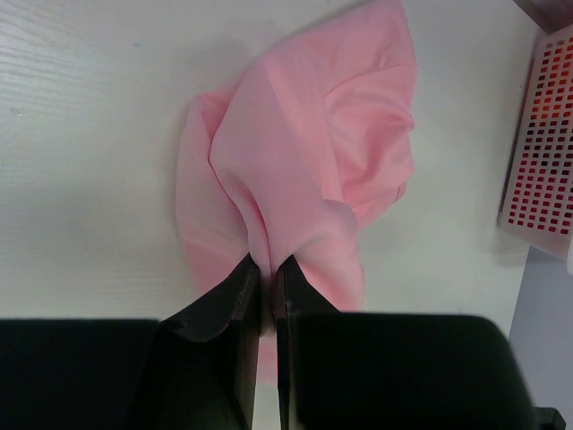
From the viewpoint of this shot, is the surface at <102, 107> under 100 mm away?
nope

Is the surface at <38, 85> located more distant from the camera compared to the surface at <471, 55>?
nope

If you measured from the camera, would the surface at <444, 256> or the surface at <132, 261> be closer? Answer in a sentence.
The surface at <132, 261> is in front.

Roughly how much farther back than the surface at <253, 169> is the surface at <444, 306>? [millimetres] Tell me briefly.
Roughly 318 mm farther from the camera.

